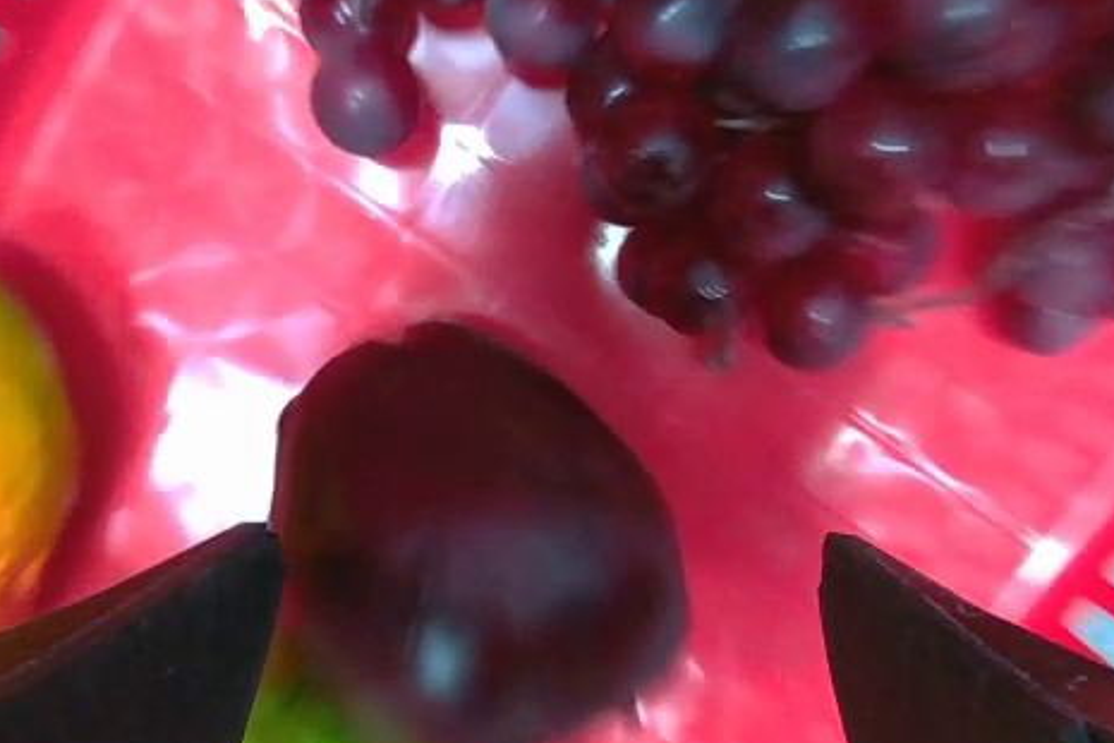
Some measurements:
The true width of the dark red apple-shaped fruit seen at x=485, y=578 is 66 millimeters.
The picture puts the dark red apple-shaped fruit seen at x=485, y=578 at a depth of 145 millimeters.
